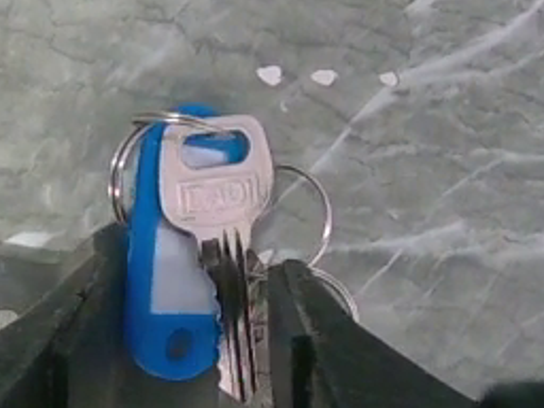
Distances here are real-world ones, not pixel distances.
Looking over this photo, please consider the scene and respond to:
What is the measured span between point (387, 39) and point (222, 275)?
0.057 metres

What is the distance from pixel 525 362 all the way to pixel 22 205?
11.0 centimetres

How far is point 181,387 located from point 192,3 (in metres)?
0.074

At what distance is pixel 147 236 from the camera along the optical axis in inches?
5.87

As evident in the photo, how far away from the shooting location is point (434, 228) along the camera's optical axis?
17.3 centimetres

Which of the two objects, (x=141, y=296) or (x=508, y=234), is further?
(x=508, y=234)

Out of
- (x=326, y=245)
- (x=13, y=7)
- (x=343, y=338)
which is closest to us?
(x=343, y=338)

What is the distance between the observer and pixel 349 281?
0.170 m

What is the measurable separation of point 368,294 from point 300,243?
0.71 inches

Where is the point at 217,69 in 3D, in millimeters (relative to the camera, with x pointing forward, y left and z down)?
(158, 10, -26)

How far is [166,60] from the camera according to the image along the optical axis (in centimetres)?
15.5

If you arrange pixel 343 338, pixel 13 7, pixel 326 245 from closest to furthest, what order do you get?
pixel 343 338 < pixel 13 7 < pixel 326 245

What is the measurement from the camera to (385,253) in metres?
0.171

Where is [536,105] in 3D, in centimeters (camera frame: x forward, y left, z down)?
(17.4, -5.4, -2.0)

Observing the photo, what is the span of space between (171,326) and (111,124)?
0.039 meters

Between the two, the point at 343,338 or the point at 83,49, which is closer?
the point at 343,338

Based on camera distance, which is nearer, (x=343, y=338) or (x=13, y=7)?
(x=343, y=338)

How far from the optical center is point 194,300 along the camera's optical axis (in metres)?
0.150

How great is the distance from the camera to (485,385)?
0.592 feet

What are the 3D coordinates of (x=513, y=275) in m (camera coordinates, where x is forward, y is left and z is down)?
(0.178, -0.050, 0.015)

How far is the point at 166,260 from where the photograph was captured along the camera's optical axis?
0.149 meters

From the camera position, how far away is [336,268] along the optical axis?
6.66 inches
